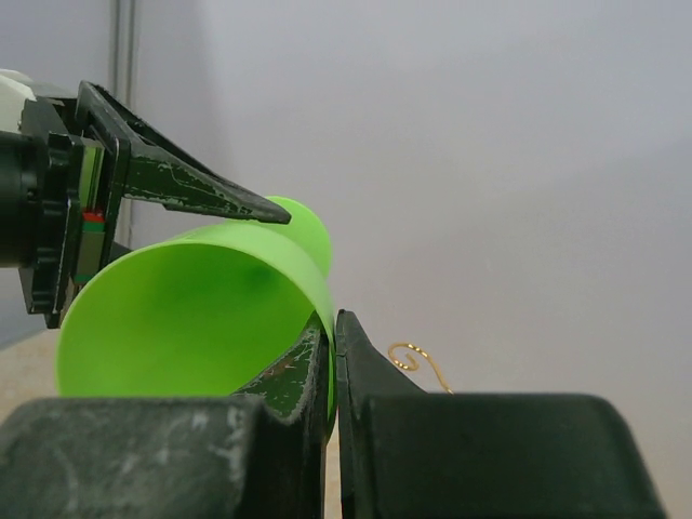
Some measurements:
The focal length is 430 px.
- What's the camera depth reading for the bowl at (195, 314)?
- 0.169m
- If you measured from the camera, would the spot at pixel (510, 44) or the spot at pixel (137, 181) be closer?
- the spot at pixel (137, 181)
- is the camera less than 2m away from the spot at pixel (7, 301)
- yes
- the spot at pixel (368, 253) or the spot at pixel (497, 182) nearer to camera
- the spot at pixel (497, 182)
